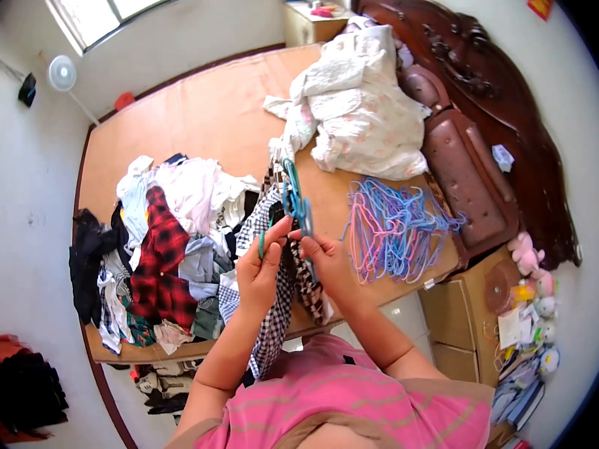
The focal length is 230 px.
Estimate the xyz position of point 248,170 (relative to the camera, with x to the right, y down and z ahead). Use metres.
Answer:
(-0.238, -0.254, 1.039)

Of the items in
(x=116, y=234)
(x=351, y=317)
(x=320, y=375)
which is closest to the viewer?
(x=320, y=375)

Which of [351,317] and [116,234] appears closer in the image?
[351,317]

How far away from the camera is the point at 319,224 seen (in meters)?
1.02

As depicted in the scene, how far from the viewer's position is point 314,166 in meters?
1.08

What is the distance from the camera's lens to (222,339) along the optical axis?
0.32 meters

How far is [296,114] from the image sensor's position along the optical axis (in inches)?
43.09

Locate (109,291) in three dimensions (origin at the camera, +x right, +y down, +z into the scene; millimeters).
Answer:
(-887, 327, 784)

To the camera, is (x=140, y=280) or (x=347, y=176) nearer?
(x=140, y=280)

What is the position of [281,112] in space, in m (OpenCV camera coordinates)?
(-0.083, -0.591, 1.114)

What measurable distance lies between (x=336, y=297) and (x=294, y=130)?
92.4 cm

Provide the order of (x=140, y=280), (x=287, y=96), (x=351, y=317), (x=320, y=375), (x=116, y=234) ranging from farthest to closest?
(x=287, y=96) > (x=116, y=234) > (x=140, y=280) > (x=351, y=317) > (x=320, y=375)

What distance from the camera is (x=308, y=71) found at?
0.93m

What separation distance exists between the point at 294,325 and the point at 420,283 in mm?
573

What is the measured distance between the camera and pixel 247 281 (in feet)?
0.96

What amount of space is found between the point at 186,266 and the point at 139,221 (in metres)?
0.36

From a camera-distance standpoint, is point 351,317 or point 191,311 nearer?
point 351,317

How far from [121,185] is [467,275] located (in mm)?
1788

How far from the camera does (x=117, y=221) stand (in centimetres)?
89.5

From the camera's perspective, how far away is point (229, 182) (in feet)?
3.26

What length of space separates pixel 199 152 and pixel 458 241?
1382 millimetres

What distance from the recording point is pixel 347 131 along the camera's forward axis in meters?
0.91

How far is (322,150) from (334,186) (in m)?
0.17
